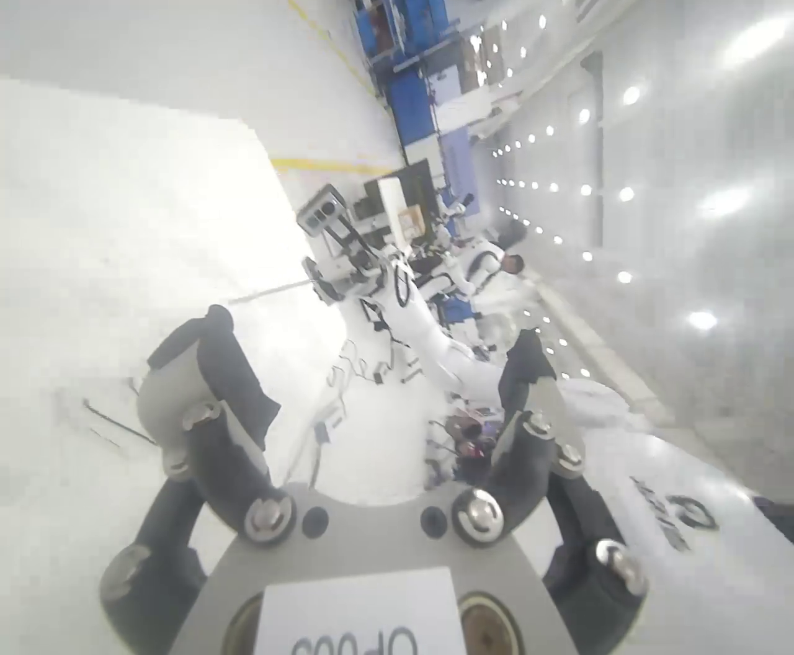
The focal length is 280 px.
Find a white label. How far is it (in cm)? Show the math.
Pixel: (406, 613)
Endpoints: (262, 611), (457, 611)
Apparent size = 457 - 262 = 195 px
Real size ~ 3.2 cm
Distance from the camera = focal length * real size / apparent size = 280 * 3.2 / 195 = 4.6 cm
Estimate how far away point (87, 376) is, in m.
0.293
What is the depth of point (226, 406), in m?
0.084
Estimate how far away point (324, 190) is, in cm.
35.8
